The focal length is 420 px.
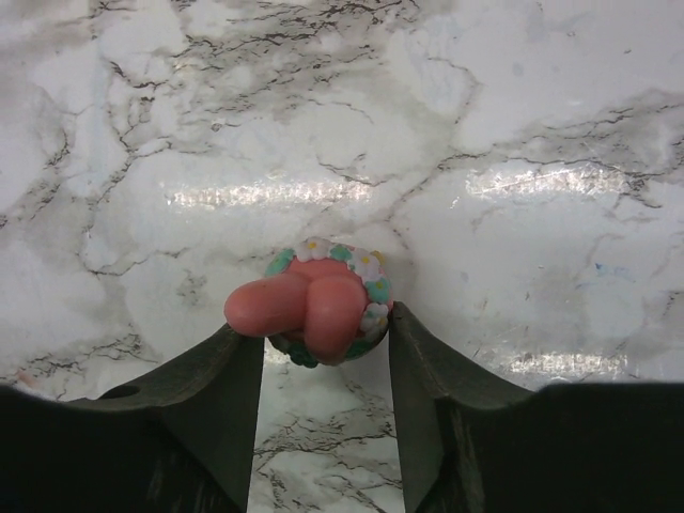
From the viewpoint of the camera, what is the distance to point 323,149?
17.6 centimetres

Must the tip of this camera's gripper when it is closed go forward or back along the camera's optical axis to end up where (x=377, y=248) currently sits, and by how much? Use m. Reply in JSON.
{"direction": "forward", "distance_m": 0.025}

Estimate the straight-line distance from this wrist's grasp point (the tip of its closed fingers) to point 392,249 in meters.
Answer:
0.042

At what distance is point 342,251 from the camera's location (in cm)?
14.3

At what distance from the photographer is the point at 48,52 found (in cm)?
20.0

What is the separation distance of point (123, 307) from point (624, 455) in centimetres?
21.0

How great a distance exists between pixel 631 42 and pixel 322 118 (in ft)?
0.390

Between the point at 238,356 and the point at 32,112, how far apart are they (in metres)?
0.187

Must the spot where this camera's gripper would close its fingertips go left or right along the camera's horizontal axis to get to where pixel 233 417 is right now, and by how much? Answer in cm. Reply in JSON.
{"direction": "left", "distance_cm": 2.1}

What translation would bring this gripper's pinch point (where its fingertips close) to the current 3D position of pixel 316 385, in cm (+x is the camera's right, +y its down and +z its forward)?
(-0.6, 3.5, 3.3)

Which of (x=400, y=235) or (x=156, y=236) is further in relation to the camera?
(x=156, y=236)

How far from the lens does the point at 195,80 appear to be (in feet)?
0.611

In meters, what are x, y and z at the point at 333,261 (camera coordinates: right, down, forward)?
(-0.004, 0.001, 0.139)

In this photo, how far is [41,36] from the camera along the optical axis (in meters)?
0.201

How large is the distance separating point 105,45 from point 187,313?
13.1 centimetres

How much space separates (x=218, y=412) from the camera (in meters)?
0.088

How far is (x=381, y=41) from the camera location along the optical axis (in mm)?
170

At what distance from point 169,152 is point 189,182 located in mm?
17

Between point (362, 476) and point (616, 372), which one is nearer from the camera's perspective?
point (616, 372)

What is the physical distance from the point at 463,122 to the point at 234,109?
9.8 cm

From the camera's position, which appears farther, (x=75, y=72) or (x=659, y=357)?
(x=75, y=72)

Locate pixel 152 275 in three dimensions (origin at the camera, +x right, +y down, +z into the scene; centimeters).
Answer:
(-9.0, 0.8, 19.5)

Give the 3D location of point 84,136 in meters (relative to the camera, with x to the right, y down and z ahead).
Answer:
(-0.124, -0.059, 0.199)

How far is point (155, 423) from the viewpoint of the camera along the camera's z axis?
0.196 ft

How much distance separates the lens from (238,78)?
182mm
